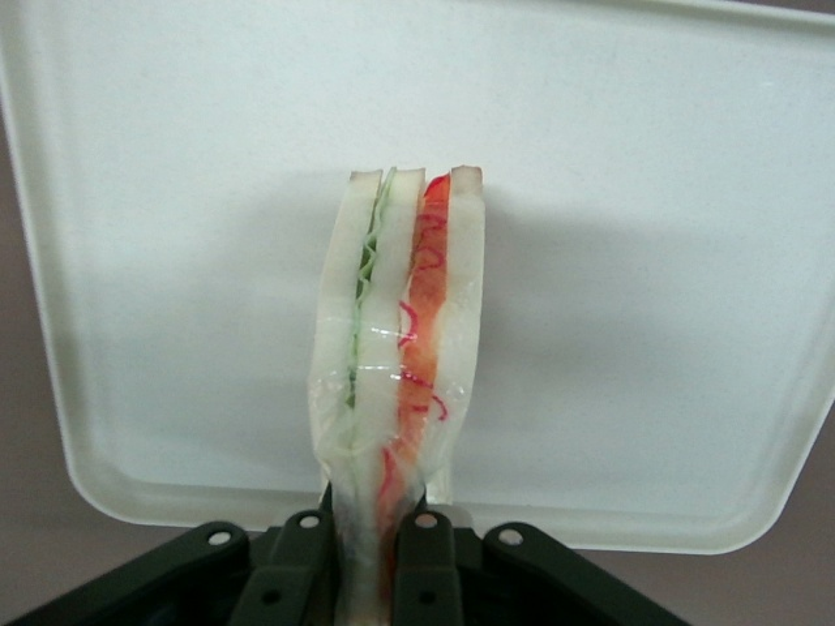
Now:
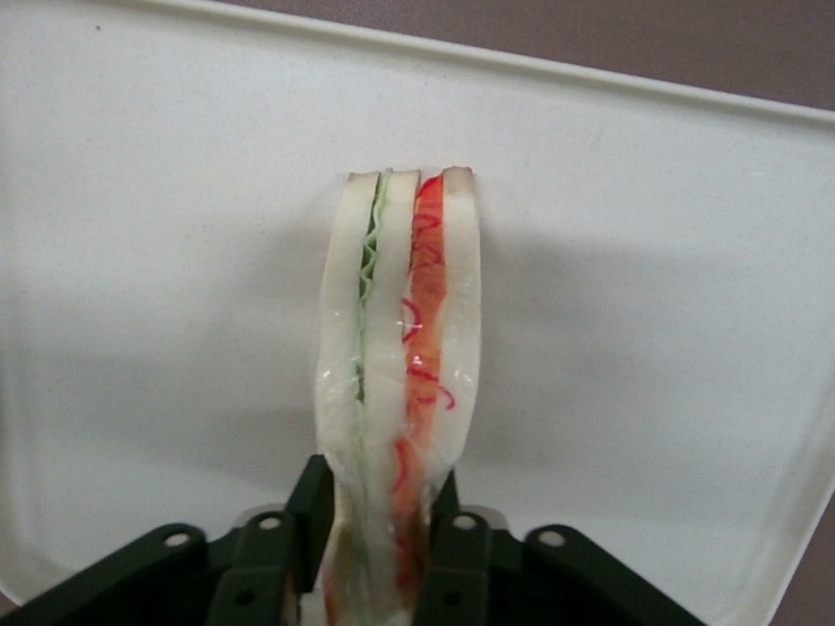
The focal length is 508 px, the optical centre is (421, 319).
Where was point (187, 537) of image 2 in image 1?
on the gripper
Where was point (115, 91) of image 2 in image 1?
[169, 28]
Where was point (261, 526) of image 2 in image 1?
on the gripper
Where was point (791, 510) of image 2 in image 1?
[799, 412]
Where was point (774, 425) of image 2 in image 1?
[783, 330]
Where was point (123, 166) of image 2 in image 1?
[178, 99]
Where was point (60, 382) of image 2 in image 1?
[128, 306]
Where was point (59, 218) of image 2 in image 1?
[123, 151]
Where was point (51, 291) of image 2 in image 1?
[118, 221]
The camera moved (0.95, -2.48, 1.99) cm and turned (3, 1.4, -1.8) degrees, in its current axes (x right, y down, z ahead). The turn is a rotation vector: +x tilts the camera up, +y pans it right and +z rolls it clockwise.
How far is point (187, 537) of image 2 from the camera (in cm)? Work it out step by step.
Match in image 1: it moves with the camera, so can't triangulate
Depth by eye ≈ 10.9 cm
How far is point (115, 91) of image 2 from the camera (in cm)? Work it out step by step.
Match in image 1: (169, 28)
Lens distortion: small
Corrected for the turn = (169, 28) rotated by (-3, -1.4, 1.8) degrees = (170, 51)
Shift in x = 170 − 115 = 55 px
Pixels from centre = 170 − 421 = -251 px
Depth = (focal length × move right − pixels from centre × move ahead) / shift = (508 × 0.95 − (-251) × 1.99) / 55 = (482.6 − (-499.49)) / 55 = 982.09 / 55 = 17.9 cm
